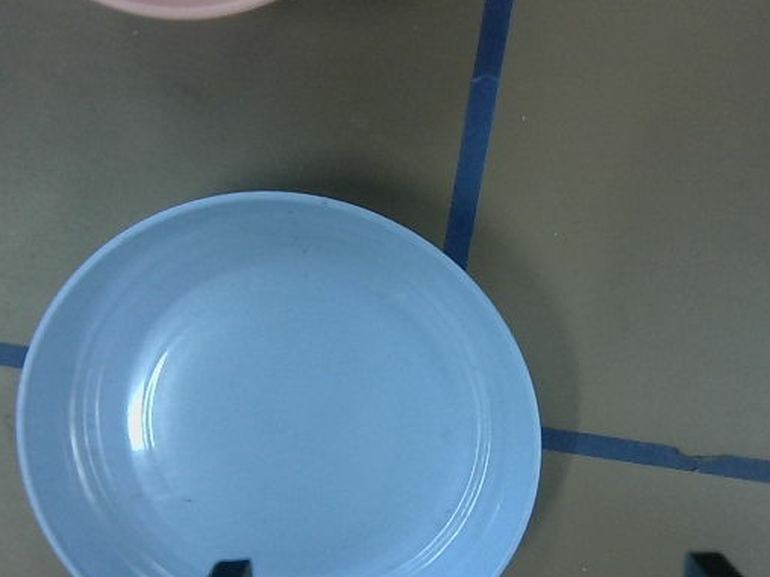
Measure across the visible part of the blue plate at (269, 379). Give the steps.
Actual size ≈ 19.6 cm
Opposite edges: (29, 354), (531, 508)
Size in the image = sqrt((531 - 29)^2 + (508 - 354)^2) = 525 px
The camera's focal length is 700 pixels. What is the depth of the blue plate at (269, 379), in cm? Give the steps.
Depth = focal length * actual size / size in the image = 700 * 19.6 / 525 = 26.1 cm
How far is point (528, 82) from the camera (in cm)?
25.6
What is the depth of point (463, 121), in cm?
26.0
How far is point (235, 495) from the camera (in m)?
0.294
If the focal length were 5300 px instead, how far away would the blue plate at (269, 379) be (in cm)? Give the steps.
Depth = focal length * actual size / size in the image = 5300 * 19.6 / 525 = 197.9 cm
